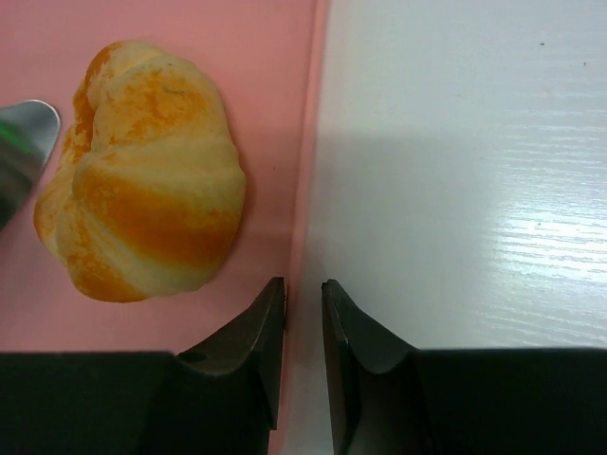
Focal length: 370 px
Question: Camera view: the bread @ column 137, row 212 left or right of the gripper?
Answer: left

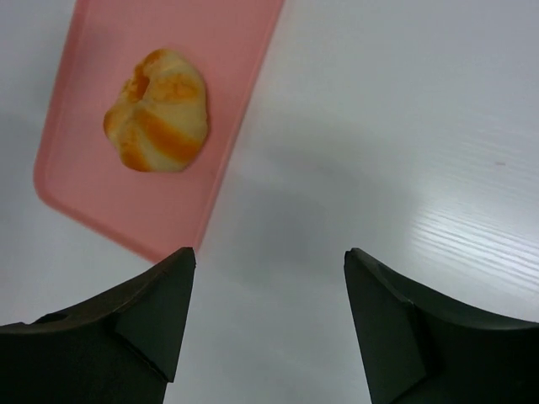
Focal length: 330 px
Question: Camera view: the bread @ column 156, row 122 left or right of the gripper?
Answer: left

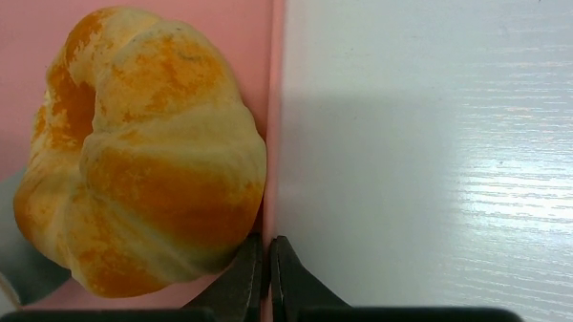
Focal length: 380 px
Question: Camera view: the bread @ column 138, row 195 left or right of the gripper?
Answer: left

